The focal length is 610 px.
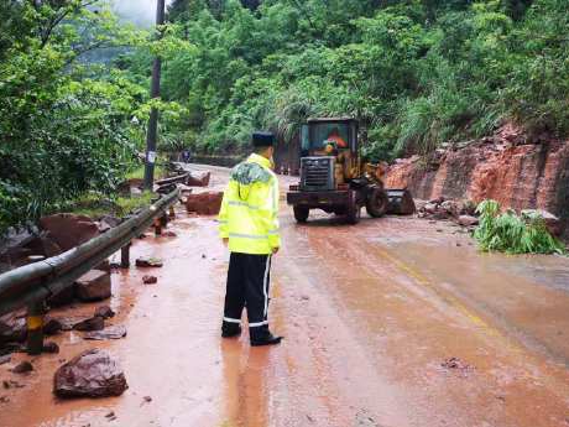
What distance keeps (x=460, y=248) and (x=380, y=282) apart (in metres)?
4.16

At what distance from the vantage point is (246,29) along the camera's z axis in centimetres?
5570

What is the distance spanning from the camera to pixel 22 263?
273 inches

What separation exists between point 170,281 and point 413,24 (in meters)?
32.7

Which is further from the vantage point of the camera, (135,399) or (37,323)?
(37,323)

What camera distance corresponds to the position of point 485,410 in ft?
12.7

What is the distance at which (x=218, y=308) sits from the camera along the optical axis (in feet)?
21.5

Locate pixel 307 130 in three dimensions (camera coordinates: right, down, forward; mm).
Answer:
(609, -2193, 16068)

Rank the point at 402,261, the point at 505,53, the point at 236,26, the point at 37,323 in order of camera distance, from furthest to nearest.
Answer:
the point at 236,26 → the point at 505,53 → the point at 402,261 → the point at 37,323

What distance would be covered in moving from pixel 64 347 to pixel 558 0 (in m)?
22.3

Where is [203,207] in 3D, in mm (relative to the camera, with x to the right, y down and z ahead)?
(-2247, -172, 16935)

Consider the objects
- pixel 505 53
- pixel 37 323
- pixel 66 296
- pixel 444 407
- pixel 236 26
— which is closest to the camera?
pixel 444 407

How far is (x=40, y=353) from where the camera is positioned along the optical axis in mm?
4846

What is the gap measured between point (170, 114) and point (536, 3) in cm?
1878

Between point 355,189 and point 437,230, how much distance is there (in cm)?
298

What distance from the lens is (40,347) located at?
486 cm

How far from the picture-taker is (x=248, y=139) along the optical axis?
1840 inches

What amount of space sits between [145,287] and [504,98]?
559 inches

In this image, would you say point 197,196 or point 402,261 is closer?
point 402,261

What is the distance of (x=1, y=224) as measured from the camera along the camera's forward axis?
6.87m

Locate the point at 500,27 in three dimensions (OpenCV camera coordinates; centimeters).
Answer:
(943, -810, 2631)

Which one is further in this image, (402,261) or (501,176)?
(501,176)

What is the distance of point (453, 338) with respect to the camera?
5414 millimetres
